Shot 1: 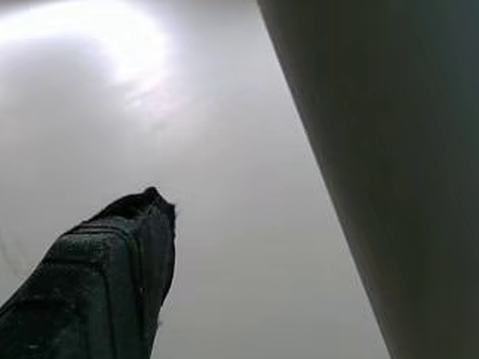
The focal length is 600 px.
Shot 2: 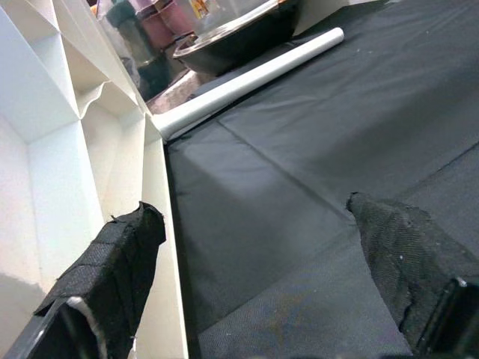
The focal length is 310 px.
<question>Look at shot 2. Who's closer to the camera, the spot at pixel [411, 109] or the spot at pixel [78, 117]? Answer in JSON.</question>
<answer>{"value": "spot at pixel [78, 117]"}</answer>
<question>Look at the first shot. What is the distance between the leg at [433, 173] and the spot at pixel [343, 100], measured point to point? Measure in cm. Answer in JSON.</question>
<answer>{"value_cm": 1.3}</answer>
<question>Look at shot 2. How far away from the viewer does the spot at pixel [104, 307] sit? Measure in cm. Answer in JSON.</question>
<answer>{"value_cm": 6.5}</answer>
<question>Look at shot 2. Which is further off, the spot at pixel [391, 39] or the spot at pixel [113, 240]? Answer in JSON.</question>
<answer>{"value": "spot at pixel [391, 39]"}</answer>
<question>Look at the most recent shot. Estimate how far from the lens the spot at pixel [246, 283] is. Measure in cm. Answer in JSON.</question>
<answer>{"value_cm": 22.3}</answer>
